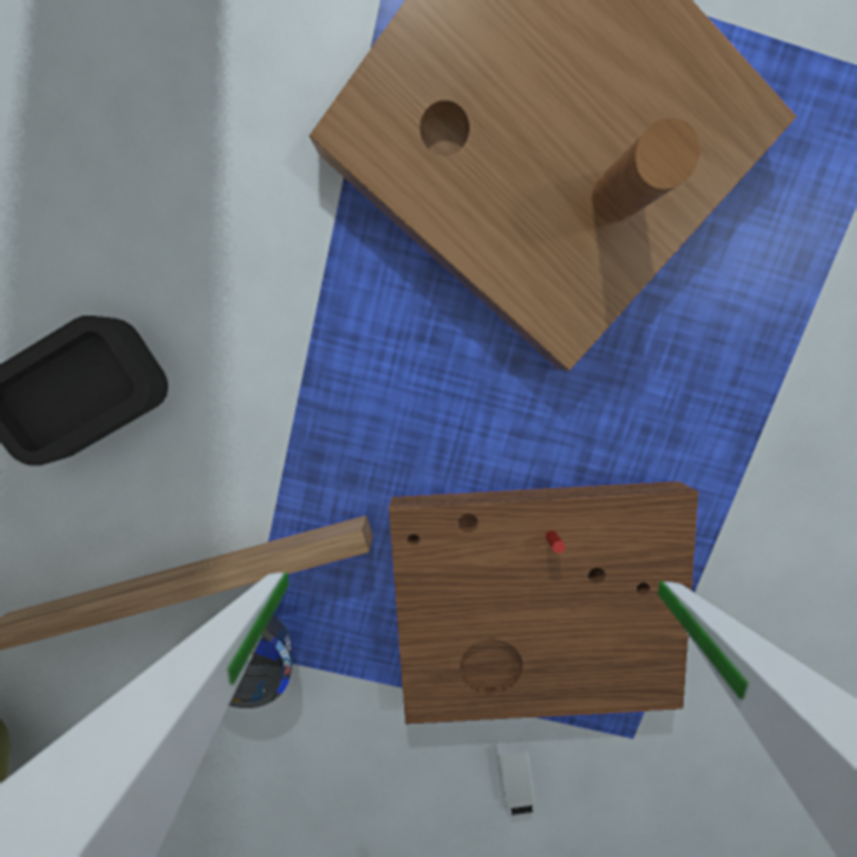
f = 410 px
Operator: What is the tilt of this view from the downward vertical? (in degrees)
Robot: Around 11°
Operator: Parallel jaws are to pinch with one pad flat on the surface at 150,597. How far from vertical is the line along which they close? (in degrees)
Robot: Around 1°
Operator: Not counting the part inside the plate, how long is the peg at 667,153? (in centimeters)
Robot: Around 4 cm
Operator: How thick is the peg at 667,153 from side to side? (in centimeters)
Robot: Around 2 cm
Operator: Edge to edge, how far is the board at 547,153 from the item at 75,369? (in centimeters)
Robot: Around 13 cm
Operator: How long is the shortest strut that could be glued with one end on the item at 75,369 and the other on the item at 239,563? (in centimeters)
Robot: Around 8 cm
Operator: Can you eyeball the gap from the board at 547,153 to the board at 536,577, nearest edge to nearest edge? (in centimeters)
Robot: Around 7 cm
